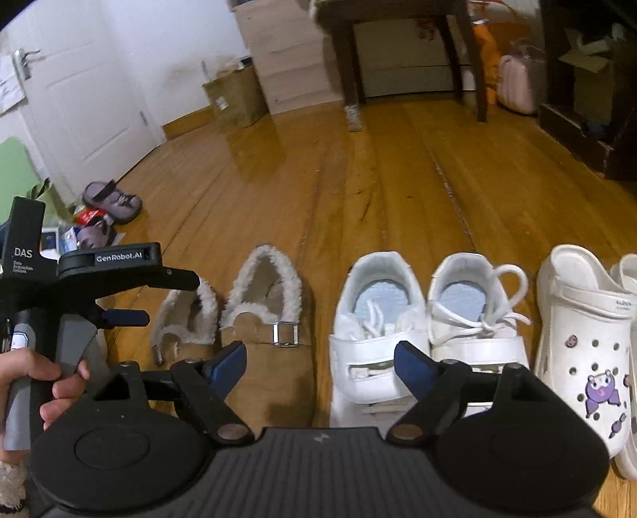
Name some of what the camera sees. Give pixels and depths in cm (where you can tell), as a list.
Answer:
- white clogs (581, 339)
- white strap sneakers (430, 319): 26.3 cm

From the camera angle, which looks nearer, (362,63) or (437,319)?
(437,319)

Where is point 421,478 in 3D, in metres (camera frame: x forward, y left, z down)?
(0.043, -0.019, 0.038)

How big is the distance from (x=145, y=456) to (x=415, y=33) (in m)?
1.31

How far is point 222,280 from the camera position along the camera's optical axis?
19.59 inches

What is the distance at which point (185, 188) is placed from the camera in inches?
33.48

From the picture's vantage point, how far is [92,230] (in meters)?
0.66

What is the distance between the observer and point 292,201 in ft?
2.04

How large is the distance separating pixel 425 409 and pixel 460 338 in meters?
0.19

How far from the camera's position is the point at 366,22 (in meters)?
0.81

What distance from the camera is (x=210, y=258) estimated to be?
0.55m

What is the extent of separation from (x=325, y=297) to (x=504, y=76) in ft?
3.25

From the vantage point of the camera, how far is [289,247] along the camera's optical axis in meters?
0.52

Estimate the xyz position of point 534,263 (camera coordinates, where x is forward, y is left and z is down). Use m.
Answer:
(0.357, -0.316, -0.017)

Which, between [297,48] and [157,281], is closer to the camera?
[157,281]

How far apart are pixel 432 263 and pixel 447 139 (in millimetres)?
478

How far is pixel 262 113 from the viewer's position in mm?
1251

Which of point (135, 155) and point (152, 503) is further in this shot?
point (135, 155)
